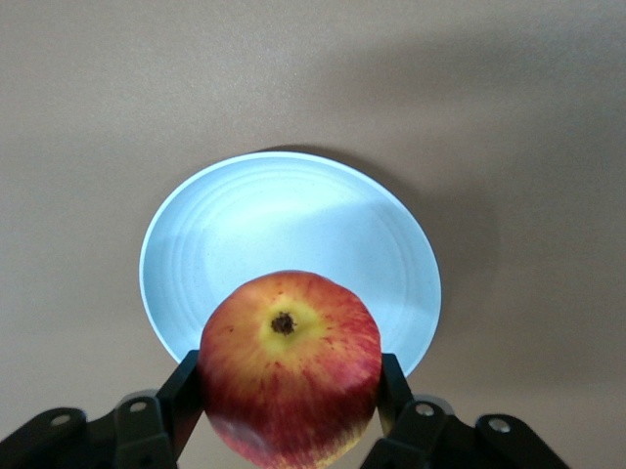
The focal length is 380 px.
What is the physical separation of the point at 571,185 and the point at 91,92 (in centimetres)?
30.2

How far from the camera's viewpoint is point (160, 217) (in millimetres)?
234

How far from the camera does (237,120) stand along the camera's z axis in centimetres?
23.3

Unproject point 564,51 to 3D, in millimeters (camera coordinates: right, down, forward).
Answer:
(133, -100, 201)

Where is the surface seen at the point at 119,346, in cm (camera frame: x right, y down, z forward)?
(-16.4, 9.0, 31.5)

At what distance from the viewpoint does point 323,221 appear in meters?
0.246

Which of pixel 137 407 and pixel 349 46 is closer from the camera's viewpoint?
pixel 137 407

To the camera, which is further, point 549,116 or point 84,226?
point 84,226

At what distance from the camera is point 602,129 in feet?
0.701

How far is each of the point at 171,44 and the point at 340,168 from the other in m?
0.123

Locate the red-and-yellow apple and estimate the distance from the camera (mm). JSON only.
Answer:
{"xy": [290, 376], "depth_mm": 117}

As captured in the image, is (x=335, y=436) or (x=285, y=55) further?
(x=285, y=55)

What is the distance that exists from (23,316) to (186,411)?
10.66 inches

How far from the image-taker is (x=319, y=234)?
25.0 cm

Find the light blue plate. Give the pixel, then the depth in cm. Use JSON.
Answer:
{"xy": [293, 219], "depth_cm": 24.9}

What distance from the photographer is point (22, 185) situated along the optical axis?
10.49 inches

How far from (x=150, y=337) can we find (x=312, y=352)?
235mm

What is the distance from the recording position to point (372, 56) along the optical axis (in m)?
0.212

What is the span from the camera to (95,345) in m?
0.317
